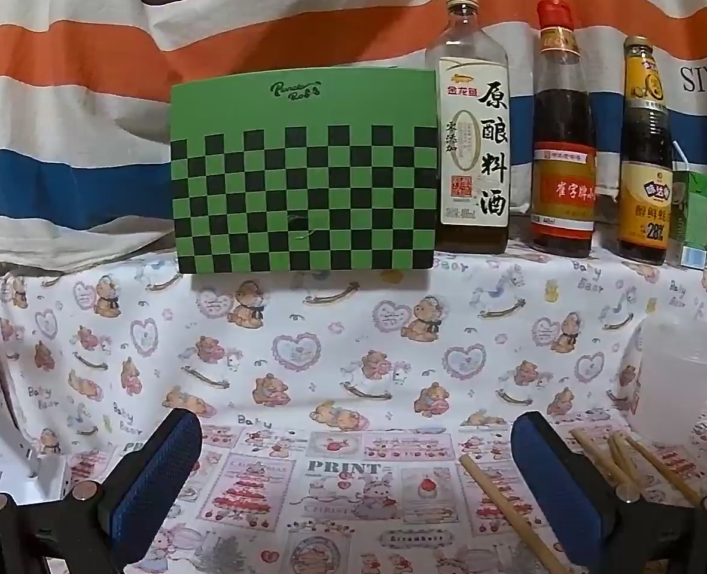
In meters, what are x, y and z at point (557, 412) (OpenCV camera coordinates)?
(0.195, 0.117, 0.297)

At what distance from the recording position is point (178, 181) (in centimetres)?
21.6

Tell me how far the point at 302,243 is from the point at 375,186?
0.192ft

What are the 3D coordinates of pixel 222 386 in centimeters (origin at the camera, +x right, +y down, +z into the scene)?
(-10.8, 8.0, 27.9)

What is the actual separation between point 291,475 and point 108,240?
26.1cm

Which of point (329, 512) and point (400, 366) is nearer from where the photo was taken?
point (329, 512)

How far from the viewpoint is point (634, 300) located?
0.883ft

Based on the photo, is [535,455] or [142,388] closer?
[535,455]

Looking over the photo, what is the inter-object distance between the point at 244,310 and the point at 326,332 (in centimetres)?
6.3

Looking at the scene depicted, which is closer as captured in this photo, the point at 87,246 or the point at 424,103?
the point at 424,103

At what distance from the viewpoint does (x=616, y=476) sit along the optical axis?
7.88 inches

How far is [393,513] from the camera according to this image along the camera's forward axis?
20.2 cm

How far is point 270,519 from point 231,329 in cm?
14.1

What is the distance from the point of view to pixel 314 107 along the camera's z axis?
0.673ft

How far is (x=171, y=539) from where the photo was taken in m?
0.166

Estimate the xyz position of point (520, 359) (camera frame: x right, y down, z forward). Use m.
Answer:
(0.141, 0.060, 0.282)

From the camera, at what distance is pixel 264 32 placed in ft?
0.827

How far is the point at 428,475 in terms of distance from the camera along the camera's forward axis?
0.237 metres

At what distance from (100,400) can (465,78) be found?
0.435 m

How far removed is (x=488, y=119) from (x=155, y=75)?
28.5 cm

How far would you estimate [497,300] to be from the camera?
0.878 ft

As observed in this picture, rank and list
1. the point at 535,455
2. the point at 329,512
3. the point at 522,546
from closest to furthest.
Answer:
the point at 535,455
the point at 522,546
the point at 329,512

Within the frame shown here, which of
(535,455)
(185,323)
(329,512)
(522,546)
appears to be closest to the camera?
(535,455)
